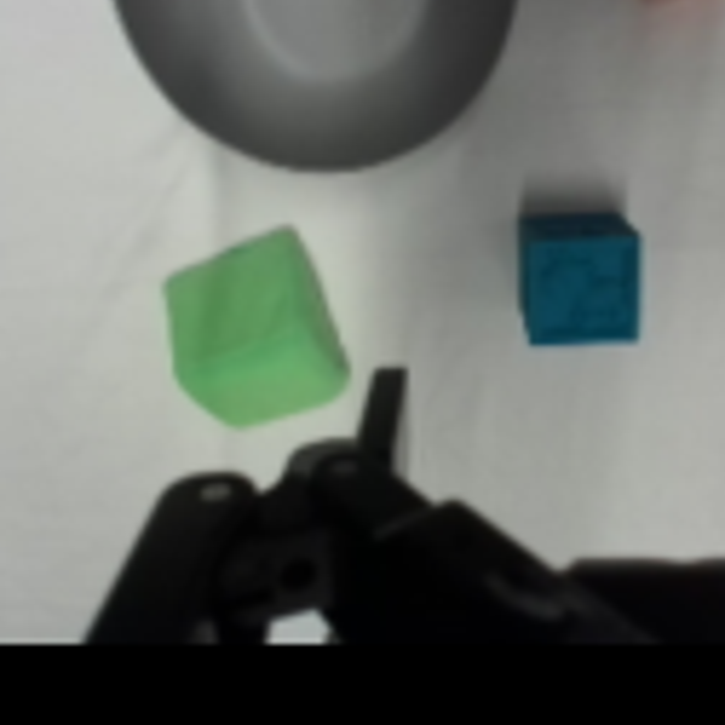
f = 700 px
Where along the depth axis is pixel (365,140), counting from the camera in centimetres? 33.5 cm.
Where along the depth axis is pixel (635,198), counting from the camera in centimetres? 35.6 cm.
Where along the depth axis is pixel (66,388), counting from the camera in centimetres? 45.8 cm.
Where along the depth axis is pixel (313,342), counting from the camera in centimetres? 38.1 cm.
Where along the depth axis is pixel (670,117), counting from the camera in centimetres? 33.7 cm.
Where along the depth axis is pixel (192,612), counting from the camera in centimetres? 8.8 cm.
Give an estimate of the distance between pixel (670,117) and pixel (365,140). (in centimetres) 16.1 cm.
